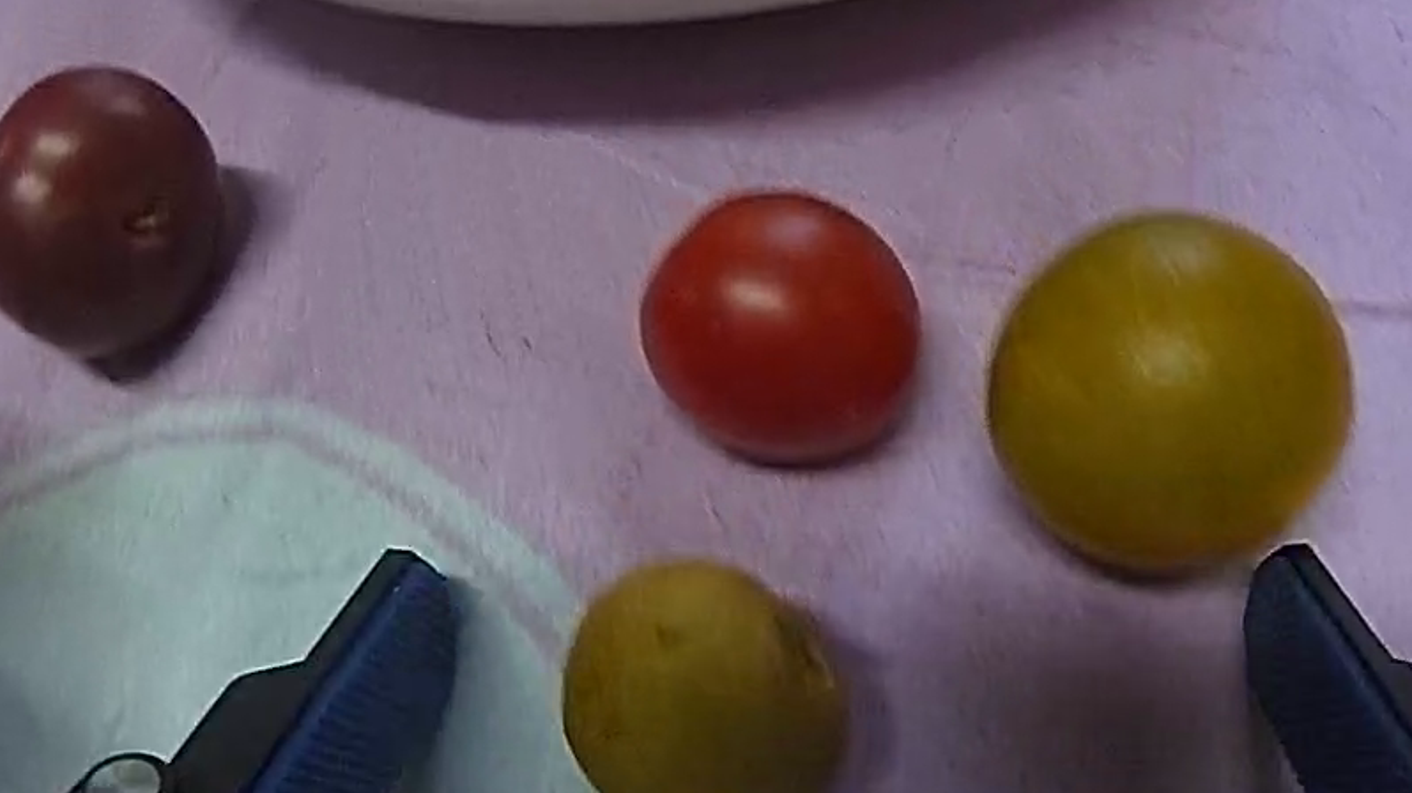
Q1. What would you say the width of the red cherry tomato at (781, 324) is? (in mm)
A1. Roughly 31 mm.

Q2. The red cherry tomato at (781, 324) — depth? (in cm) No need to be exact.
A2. That's 11 cm.

